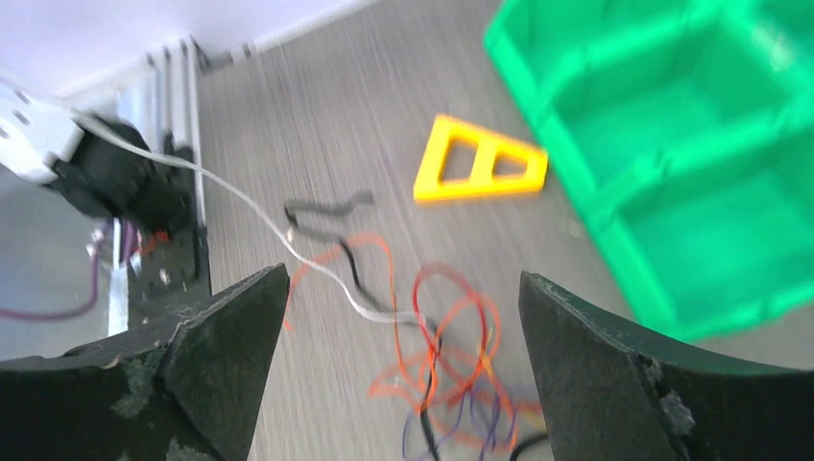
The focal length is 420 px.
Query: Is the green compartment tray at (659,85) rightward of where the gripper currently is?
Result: yes
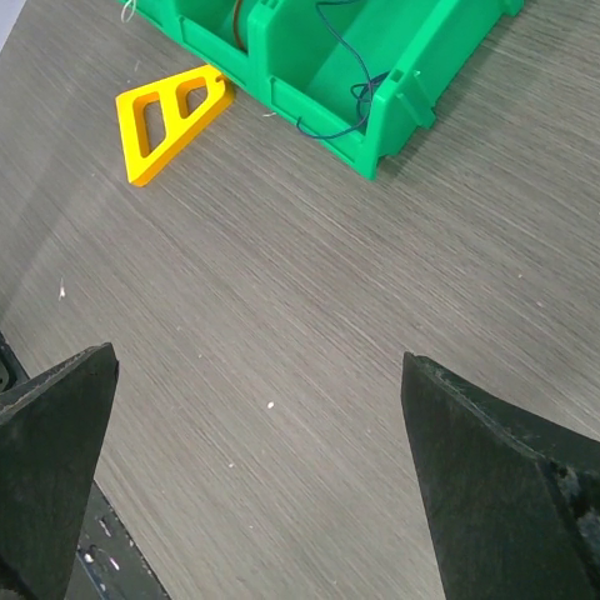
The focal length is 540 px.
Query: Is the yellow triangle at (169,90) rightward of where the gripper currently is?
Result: no
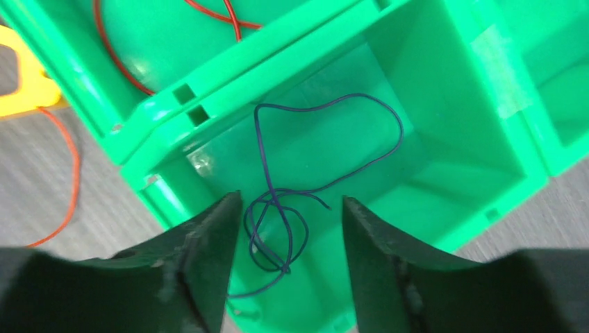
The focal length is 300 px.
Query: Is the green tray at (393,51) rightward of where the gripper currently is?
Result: yes
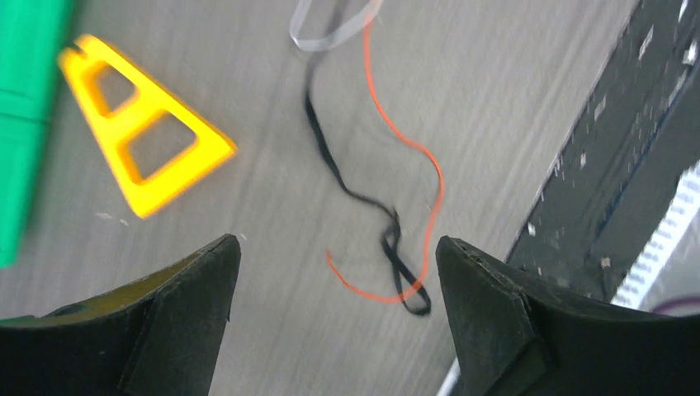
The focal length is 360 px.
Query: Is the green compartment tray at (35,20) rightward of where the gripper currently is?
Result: no
